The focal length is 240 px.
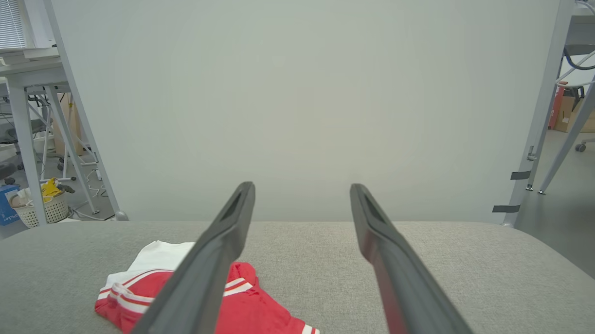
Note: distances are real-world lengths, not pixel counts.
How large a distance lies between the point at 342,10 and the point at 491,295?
552 millimetres

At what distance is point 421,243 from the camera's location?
0.381m

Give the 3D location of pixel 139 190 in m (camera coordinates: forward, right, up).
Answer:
(0.763, -0.513, -0.075)

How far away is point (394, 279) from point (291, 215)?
2.131 feet

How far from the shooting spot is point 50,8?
58.1 centimetres

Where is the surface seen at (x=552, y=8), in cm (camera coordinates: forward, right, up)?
(44.4, 50.4, 31.4)

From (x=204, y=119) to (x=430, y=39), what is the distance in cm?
56.3

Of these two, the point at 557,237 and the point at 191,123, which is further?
the point at 557,237

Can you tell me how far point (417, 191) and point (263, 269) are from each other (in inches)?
18.33

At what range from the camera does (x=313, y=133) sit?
60.6 cm

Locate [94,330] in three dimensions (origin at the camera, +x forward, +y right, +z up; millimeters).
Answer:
(256, -231, -186)

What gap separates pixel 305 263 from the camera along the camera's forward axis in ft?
1.134

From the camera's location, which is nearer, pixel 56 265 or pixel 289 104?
pixel 56 265

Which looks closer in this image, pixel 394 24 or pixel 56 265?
pixel 56 265

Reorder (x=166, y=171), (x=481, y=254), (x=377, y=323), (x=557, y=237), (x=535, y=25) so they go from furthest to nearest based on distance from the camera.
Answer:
(x=557, y=237) > (x=166, y=171) > (x=535, y=25) > (x=481, y=254) > (x=377, y=323)

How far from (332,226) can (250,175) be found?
12.26 inches

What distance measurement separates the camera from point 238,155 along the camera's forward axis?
2.170ft

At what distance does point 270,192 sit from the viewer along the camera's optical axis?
0.690m

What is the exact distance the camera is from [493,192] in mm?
595

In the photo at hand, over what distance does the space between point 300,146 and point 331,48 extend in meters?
0.240

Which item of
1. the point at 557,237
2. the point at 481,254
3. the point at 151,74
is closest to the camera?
the point at 481,254

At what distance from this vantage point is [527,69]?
19.20 inches

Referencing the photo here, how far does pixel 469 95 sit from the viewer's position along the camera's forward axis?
0.523 metres
